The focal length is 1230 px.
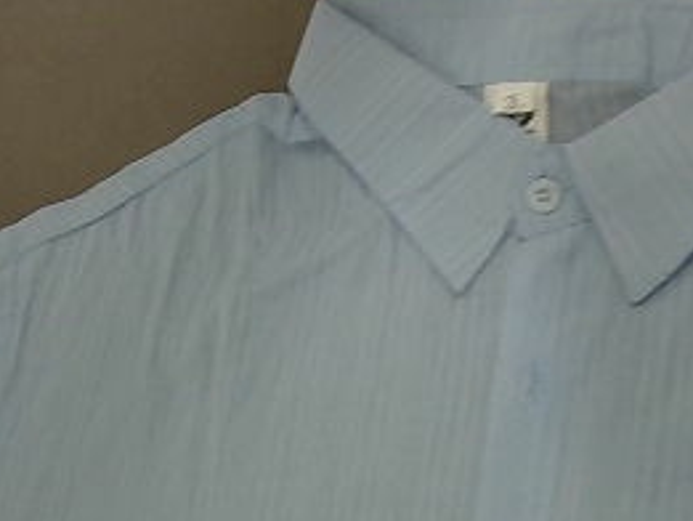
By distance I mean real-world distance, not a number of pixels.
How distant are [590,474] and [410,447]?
6.8 centimetres

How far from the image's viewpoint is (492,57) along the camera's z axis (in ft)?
1.517

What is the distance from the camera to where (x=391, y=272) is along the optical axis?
46.3cm

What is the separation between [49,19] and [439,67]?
0.214m

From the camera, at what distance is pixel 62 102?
0.571 metres

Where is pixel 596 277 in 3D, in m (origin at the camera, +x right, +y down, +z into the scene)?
(0.086, 0.006, 0.422)

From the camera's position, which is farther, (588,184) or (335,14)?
(335,14)

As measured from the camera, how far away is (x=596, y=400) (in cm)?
41.1

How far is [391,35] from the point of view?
0.485 metres

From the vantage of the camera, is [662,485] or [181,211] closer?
[662,485]

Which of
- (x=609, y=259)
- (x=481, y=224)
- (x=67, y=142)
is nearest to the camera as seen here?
(x=609, y=259)

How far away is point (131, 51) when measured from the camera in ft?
1.827

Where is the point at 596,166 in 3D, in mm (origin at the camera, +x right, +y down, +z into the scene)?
(87, -33, 430)

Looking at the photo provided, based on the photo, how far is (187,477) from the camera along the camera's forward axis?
1.587 feet

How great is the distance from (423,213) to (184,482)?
0.142 m

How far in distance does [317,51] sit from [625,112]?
13.2 centimetres

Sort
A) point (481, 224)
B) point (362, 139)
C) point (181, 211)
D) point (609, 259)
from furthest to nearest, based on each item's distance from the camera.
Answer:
1. point (181, 211)
2. point (362, 139)
3. point (481, 224)
4. point (609, 259)

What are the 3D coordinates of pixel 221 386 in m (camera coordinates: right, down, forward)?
(-0.049, 0.050, 0.486)

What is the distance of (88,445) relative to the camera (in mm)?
512

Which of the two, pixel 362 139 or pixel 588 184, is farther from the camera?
pixel 362 139

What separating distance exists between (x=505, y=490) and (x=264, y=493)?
0.098 meters

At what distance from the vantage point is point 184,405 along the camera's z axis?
1.619 ft

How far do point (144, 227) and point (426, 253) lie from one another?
0.137 meters
